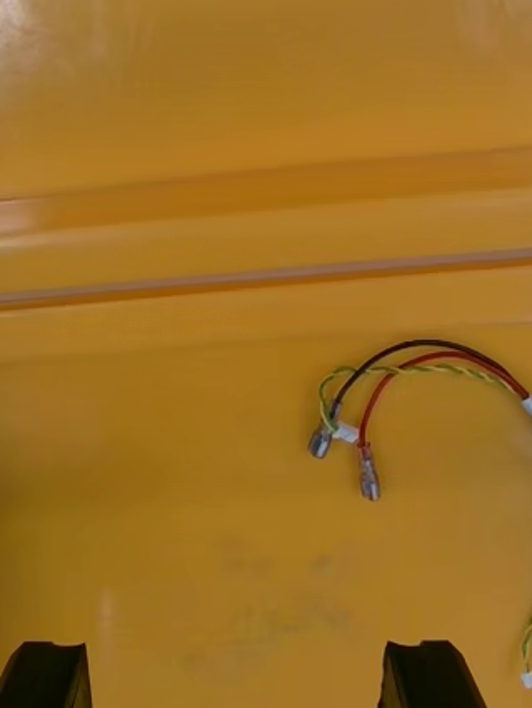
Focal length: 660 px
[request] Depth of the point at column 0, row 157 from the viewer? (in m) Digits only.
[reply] 0.215
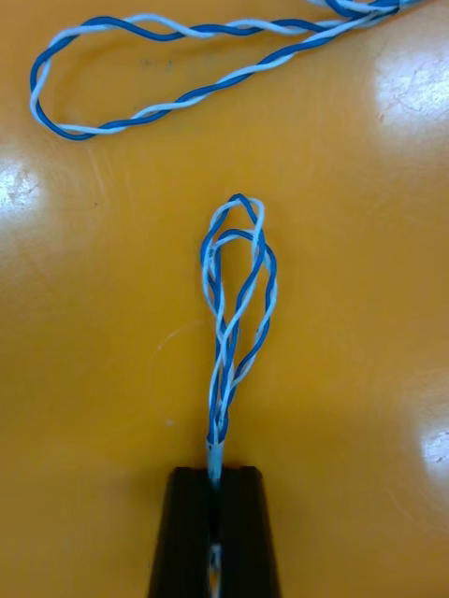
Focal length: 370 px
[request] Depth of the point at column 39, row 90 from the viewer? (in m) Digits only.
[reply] 0.072
